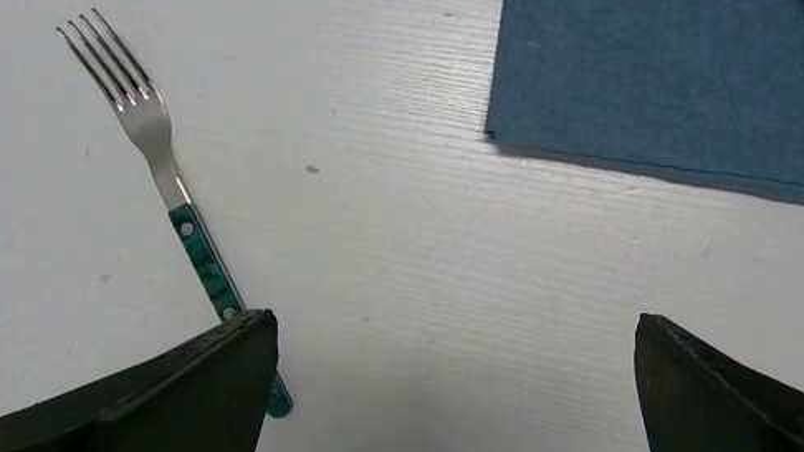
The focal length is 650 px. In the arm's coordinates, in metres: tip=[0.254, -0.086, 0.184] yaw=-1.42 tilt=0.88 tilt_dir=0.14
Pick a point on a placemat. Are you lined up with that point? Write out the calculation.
Placemat: pixel (670, 33)
Spot straight below the gripper: (460, 287)
Gap right in the picture ~ 0.101 m
Gap up in the picture ~ 0.123 m
Picture right, in the arm's axes = (cos(yaw), sin(yaw)) = (cos(-1.42), sin(-1.42)) = (0.150, -0.989)
Picture up, in the arm's axes = (-sin(yaw), cos(yaw)) = (0.989, 0.150)
Move = gap right * picture right + gap up * picture up = 0.101 * (0.150, -0.989) + 0.123 * (0.989, 0.150) = (0.137, -0.081) m
New position = tip + move = (0.254, -0.086) + (0.137, -0.081) = (0.391, -0.167) m
Length of the move = sqrt(0.137**2 + (-0.081)**2) = 0.159 m
Lined up (within 0.02 m)? 0.159 >= 0.02, so no
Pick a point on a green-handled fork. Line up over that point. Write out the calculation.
Green-handled fork: pixel (157, 166)
Spot straight below the gripper: (460, 287)
Gap right in the picture ~ -0.154 m
Gap up in the picture ~ 0.061 m
Picture right, in the arm's axes = (cos(yaw), sin(yaw)) = (cos(-1.42), sin(-1.42)) = (0.150, -0.989)
Picture up, in the arm's axes = (-sin(yaw), cos(yaw)) = (0.989, 0.150)
Move = gap right * picture right + gap up * picture up = -0.154 * (0.150, -0.989) + 0.061 * (0.989, 0.150) = (0.037, 0.161) m
New position = tip + move = (0.254, -0.086) + (0.037, 0.161) = (0.291, 0.075) m
Length of the move = sqrt(0.037**2 + 0.161**2) = 0.165 m
Already lined up (within 0.02 m)? 0.165 >= 0.02, so no
